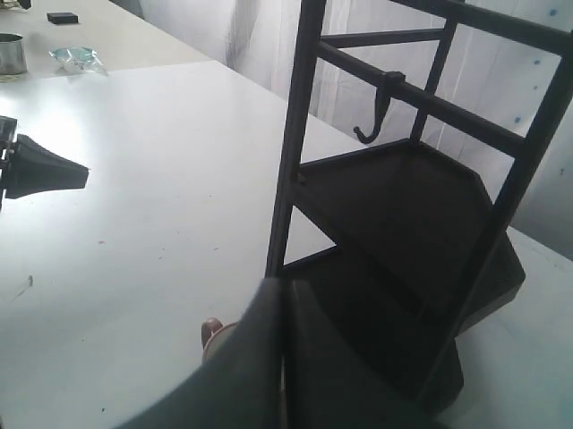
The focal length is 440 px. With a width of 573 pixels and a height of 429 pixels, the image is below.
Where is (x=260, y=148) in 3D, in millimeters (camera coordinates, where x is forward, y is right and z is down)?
(883, -49, -95)

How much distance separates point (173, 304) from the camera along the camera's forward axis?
0.53 meters

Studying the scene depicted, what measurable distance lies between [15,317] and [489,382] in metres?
0.53

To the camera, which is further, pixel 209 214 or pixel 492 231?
pixel 209 214

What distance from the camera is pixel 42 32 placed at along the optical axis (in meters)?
1.38

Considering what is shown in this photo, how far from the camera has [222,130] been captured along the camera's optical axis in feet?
3.08

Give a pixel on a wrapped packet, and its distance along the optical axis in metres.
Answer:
(76, 60), 1.185 metres

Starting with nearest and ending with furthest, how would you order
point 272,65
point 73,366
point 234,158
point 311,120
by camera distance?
point 73,366 → point 234,158 → point 311,120 → point 272,65

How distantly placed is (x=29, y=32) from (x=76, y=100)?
57.2 cm

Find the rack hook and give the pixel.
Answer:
(376,117)

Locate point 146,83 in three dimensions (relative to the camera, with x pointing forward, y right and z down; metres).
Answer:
(1.119, -0.351, -0.285)

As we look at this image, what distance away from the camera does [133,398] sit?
42.9 cm

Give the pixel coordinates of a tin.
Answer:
(11, 54)

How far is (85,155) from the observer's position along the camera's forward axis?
80.5 cm

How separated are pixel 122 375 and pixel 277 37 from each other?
1.11m

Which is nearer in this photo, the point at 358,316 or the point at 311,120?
the point at 358,316

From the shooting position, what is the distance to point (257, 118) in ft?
3.30

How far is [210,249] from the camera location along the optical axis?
0.62 metres

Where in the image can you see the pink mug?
(213, 333)

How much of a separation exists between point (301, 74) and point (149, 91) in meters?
0.76

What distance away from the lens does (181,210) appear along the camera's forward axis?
27.10 inches
